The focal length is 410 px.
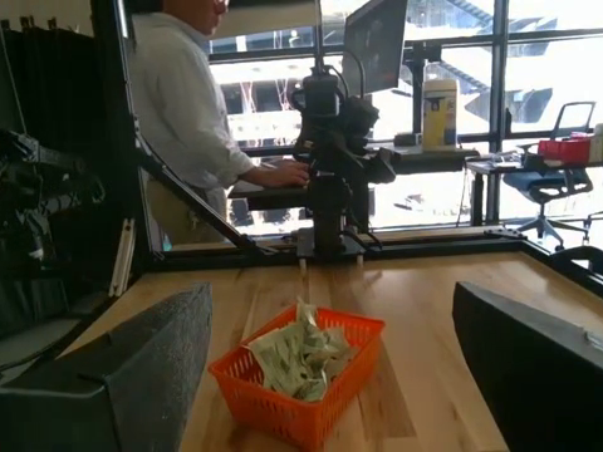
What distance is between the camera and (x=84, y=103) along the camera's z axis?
2.960m

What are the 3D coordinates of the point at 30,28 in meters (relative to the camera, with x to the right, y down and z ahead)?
(-1.831, -1.338, 2.718)

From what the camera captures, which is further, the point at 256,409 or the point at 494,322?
the point at 256,409

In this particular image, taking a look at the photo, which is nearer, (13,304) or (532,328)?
(532,328)

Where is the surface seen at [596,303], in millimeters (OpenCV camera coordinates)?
(420, 110, 578)

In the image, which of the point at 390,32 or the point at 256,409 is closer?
the point at 256,409

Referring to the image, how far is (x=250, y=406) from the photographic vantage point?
35.2 cm

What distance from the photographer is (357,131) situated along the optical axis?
64.1cm

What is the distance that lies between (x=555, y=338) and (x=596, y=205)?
3.725 m

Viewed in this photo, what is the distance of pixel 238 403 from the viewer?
361 millimetres

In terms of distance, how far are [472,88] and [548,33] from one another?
0.660 m

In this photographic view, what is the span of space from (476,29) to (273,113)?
72.64 inches

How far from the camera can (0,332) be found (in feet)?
8.450

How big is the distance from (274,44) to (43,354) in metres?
3.306

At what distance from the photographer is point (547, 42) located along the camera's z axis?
324.3cm

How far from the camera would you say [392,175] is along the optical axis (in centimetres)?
61.1

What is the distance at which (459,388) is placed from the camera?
1.281ft

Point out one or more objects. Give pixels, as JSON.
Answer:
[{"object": "person", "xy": [182, 113]}]
